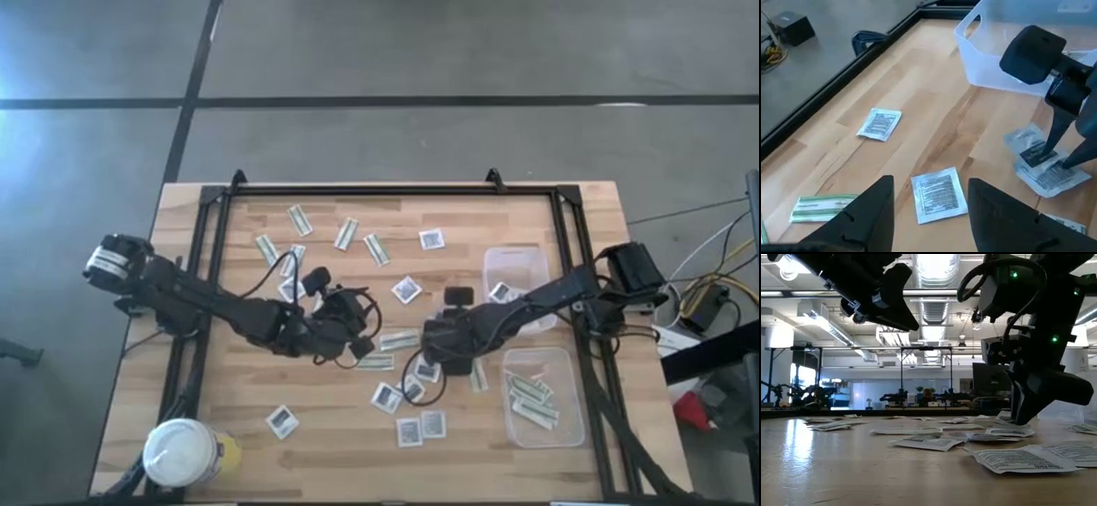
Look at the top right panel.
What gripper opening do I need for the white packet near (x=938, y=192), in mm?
52
